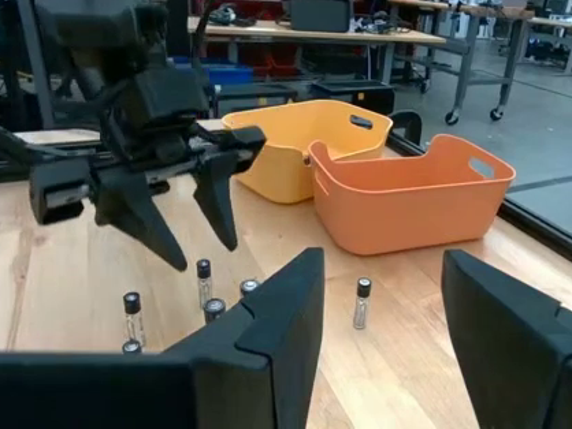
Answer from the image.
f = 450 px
The distance from the gripper fingertips to the orange bin @ (403, 202) is what (cm)? Tell me briefly.
Around 31.5 centimeters, I'd say.

